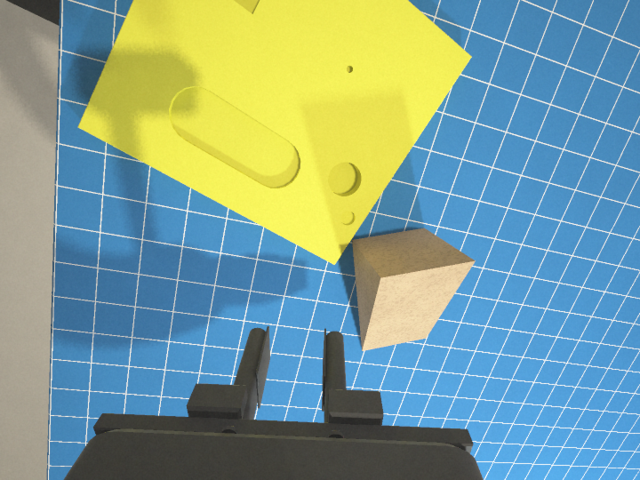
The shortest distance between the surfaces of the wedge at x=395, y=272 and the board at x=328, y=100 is 0.5 cm.
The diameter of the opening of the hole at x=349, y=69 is 0.4 cm.
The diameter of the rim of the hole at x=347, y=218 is 1.0 cm.
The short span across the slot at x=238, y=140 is 3.2 cm.
